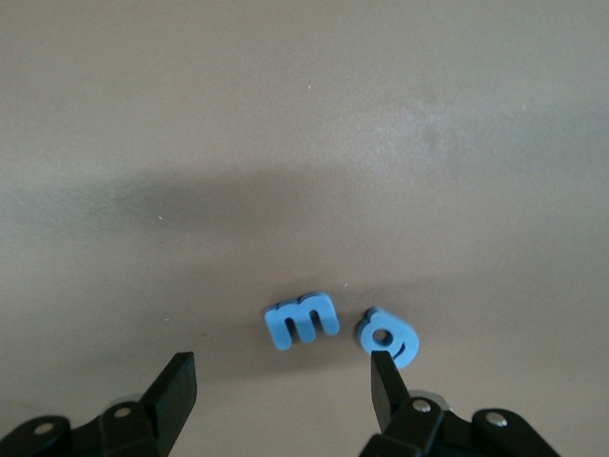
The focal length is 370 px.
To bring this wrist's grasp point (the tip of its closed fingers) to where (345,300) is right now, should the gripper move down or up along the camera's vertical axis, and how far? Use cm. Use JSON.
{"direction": "up", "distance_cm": 2.1}

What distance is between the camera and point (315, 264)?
0.662 ft

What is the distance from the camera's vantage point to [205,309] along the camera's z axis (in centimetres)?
20.6

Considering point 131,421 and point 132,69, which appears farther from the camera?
point 132,69

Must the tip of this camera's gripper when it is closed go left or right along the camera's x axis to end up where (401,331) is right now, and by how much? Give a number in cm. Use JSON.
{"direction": "right", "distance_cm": 6.2}

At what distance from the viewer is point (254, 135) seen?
7.54 inches

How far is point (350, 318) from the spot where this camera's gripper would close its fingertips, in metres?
0.056

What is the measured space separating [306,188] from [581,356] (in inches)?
7.26

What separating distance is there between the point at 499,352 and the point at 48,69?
288 millimetres

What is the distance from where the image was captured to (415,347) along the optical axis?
0.202 meters

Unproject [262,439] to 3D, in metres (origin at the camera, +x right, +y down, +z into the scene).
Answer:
(-0.027, 0.125, 0.218)

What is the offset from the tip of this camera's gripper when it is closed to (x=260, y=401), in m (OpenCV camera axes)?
(-0.016, 0.040, 0.051)

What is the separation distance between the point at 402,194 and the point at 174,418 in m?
0.146

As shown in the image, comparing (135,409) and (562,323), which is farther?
(562,323)

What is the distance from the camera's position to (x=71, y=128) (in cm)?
19.1

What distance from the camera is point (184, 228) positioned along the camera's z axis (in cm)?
19.9

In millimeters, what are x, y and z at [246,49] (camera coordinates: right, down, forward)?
(-30, -91, 185)

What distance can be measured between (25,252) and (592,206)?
310mm

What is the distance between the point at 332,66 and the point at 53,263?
0.606 feet

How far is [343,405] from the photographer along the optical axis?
215 mm

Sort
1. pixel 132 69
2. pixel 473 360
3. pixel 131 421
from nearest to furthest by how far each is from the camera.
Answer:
pixel 131 421 → pixel 132 69 → pixel 473 360

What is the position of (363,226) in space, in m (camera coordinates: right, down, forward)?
(0.030, -0.002, 0.198)

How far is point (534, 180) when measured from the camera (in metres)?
0.194

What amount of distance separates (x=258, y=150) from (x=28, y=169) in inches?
4.88

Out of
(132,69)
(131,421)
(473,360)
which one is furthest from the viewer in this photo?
(473,360)

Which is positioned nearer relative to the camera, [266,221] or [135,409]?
[135,409]

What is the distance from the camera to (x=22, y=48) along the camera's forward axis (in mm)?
186
